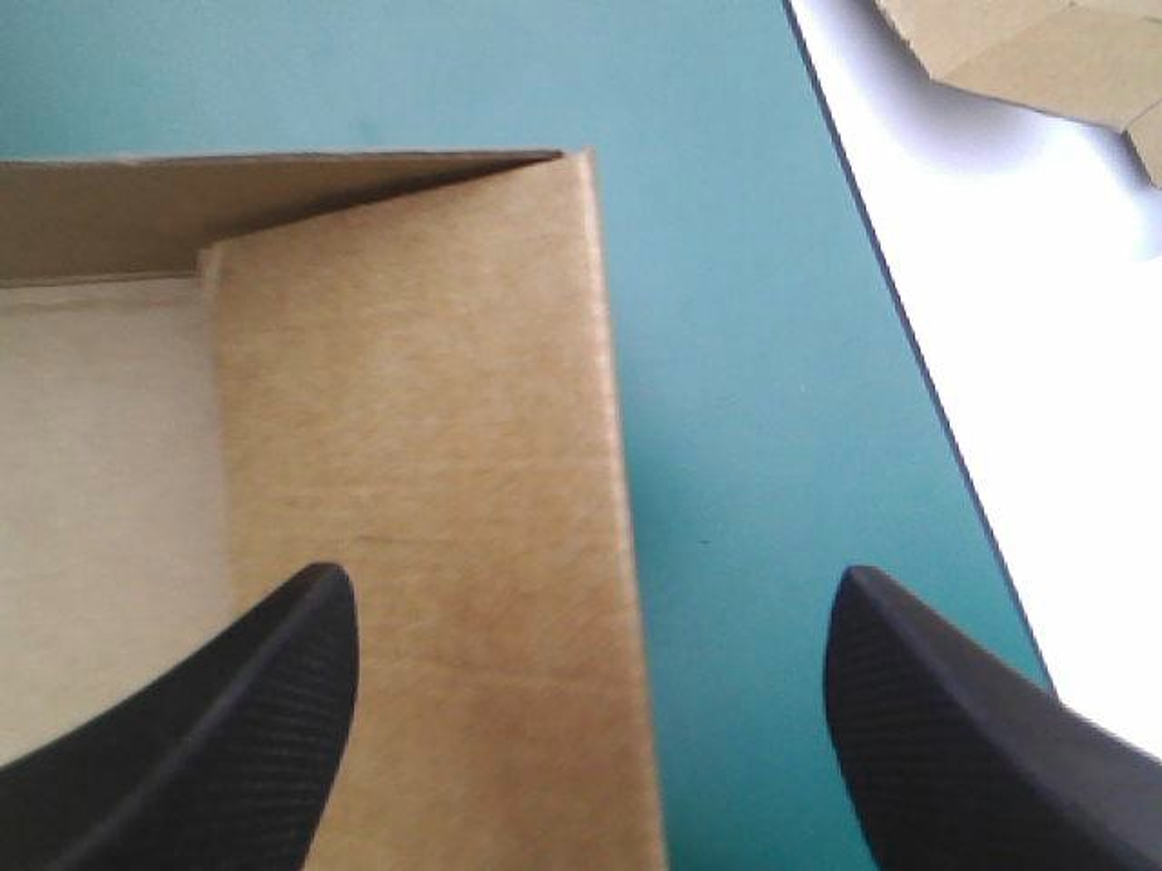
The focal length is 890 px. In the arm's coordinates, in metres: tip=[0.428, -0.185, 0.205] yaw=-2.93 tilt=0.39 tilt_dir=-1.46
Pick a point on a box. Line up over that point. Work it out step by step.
Box: at (1075, 58)
Going straight down, the gripper lands at: (567, 531)
Gap right in the image ≈ 0.177 m
Gap up in the image ≈ 0.156 m
Image right, in the arm's axes = (cos(yaw), sin(yaw)) = (cos(-2.93), sin(-2.93)) = (-0.978, -0.210)
Image up, in the arm's axes = (-sin(yaw), cos(yaw)) = (0.210, -0.978)
Move = gap right * image right + gap up * image up = 0.177 * (-0.978, -0.210) + 0.156 * (0.210, -0.978) = (-0.140, -0.190) m
Goal = tip + move = (0.428, -0.185) + (-0.140, -0.190) = (0.288, -0.375) m
Length of the move = sqrt((-0.140)^2 + (-0.190)^2) = 0.236 m
Lined up already (within 0.02 m)? 0.236 >= 0.02, so no
